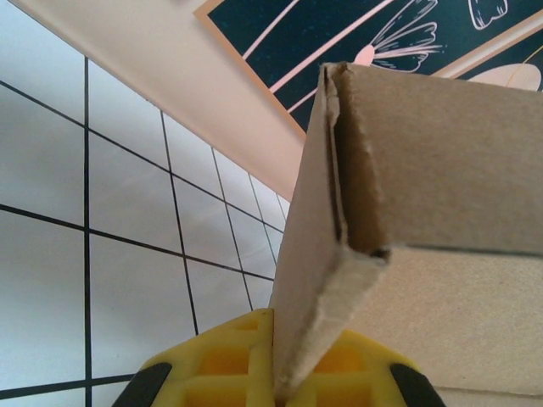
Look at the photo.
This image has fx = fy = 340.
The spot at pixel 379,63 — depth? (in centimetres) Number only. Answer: 50
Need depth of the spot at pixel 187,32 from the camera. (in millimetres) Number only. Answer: 376
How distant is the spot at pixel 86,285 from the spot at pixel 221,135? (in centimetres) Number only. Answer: 35
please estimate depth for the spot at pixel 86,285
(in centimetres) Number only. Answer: 22
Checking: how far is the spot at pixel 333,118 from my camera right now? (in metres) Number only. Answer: 0.07
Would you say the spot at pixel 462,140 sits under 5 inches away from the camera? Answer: yes
